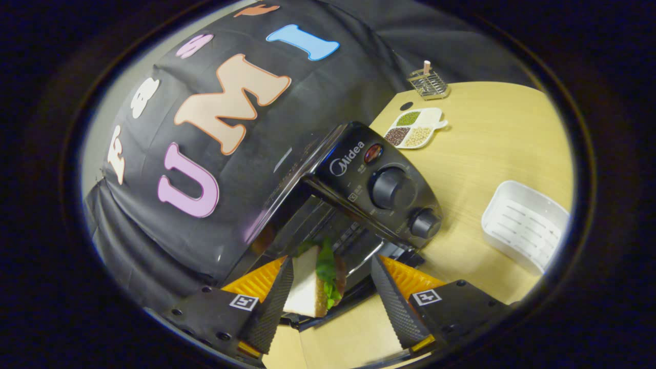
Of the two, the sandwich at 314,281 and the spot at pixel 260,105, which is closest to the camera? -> sandwich at 314,281
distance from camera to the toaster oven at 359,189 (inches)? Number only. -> 4.3
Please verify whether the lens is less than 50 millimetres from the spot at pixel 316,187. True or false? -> false
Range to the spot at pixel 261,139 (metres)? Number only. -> 0.516
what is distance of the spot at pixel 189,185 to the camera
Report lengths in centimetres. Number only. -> 48.5
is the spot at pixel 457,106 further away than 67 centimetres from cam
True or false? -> false
